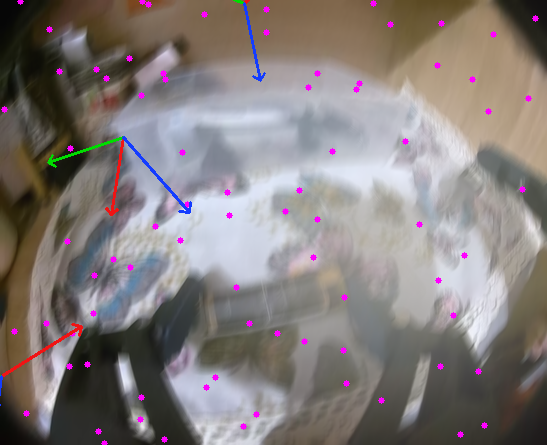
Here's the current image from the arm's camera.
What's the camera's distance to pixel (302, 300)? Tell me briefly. 103mm or so.
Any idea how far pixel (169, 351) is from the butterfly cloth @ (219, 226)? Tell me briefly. Straight line: 95mm.
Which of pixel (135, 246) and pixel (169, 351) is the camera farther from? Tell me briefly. Pixel (135, 246) is further.
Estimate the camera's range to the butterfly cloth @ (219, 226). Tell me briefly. 145mm or so.
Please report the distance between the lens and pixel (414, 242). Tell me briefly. I'd say 144mm.
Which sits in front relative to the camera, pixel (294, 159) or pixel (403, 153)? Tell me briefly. It looks like pixel (294, 159) is nearer.
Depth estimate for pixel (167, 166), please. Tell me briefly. That's 142mm.
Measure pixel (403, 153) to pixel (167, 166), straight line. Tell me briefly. I get 267mm.
